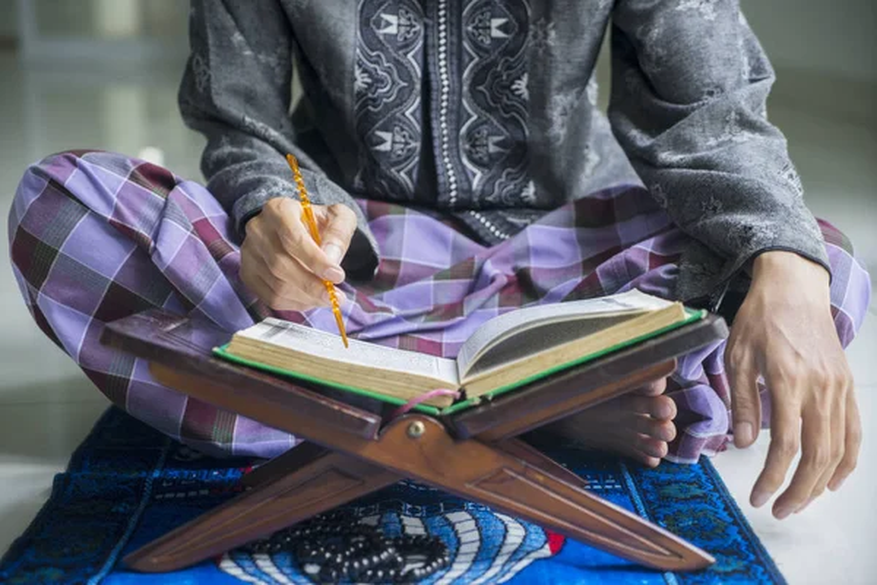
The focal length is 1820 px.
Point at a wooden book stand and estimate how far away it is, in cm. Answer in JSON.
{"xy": [405, 446], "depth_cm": 114.7}
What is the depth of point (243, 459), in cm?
142.7
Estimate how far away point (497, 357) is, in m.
1.15
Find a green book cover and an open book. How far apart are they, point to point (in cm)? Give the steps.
Green book cover: at (468, 401), depth: about 113.1 cm
Open book: at (475, 361), depth: about 115.2 cm
Offset in the image plane: about 2.4 cm
Depth offset = 115.2 - 113.1 = 2.1 cm
Straight-line distance = sqrt(offset in the image plane^2 + depth offset^2) = sqrt(2.4^2 + 2.1^2) = 3.2 cm
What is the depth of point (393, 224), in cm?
154.9
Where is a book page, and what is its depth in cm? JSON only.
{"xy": [351, 354], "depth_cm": 115.7}
